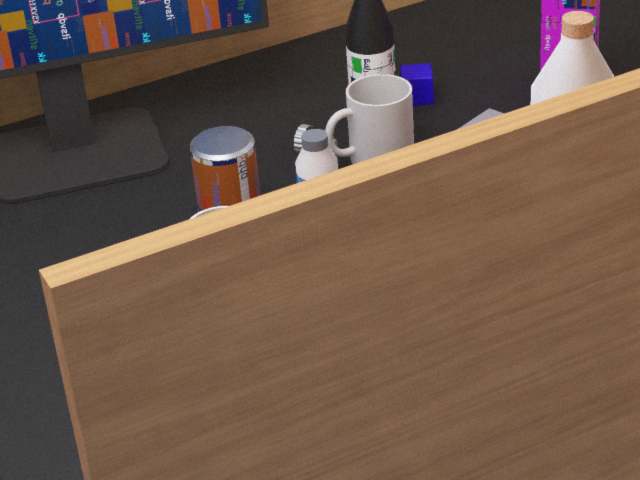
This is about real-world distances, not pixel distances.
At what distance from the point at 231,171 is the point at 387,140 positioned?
0.727ft

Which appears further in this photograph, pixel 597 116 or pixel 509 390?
pixel 509 390

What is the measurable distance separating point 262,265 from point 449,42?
1289 mm

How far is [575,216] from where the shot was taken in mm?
945

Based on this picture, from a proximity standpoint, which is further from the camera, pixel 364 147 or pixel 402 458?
pixel 364 147

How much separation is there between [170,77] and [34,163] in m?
0.276

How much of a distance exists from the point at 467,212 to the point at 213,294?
170 millimetres

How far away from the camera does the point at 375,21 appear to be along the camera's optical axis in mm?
1797

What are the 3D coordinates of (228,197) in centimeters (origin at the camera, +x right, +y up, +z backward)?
(-10.4, 4.8, -167.4)

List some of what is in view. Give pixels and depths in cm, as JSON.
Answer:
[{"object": "mug", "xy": [375, 117], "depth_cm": 175.9}]

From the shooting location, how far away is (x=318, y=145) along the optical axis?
165.5cm

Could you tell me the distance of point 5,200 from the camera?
1797 millimetres

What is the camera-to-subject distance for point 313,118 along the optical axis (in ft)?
6.317

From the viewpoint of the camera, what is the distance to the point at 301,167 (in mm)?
1670

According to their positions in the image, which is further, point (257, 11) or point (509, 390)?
point (257, 11)

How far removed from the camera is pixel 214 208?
159.3cm

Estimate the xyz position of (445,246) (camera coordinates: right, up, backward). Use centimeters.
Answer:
(7.7, -0.4, -90.3)

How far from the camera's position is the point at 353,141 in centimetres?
179.9
